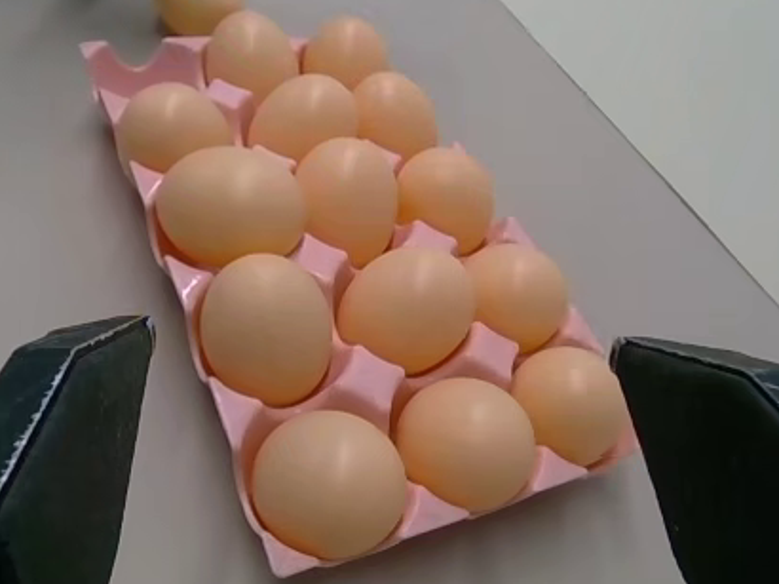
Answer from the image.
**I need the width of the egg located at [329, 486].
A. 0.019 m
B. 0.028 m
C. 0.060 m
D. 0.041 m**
D. 0.041 m

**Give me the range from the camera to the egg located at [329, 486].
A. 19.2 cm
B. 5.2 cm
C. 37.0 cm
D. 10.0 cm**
A. 19.2 cm

